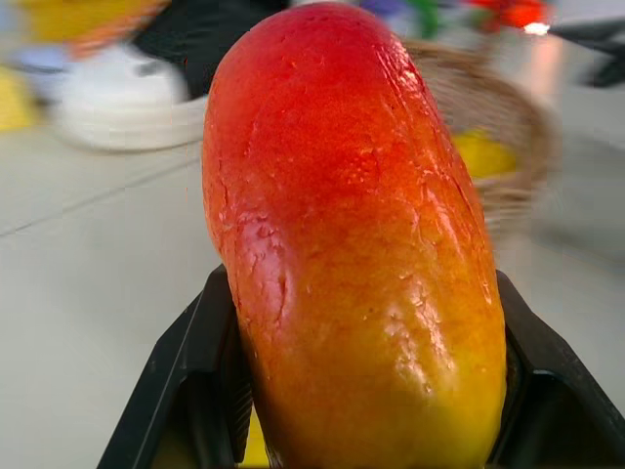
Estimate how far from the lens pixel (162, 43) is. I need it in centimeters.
Roughly 33.2 cm from the viewpoint.
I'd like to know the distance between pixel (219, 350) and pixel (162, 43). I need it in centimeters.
Approximately 35.0 cm.
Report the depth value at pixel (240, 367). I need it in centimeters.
Depth: 6.6 cm.
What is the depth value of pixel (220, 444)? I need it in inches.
The camera is 2.4 in from pixel (220, 444).
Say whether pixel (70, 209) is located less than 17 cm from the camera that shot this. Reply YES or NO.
NO
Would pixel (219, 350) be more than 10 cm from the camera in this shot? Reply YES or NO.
NO
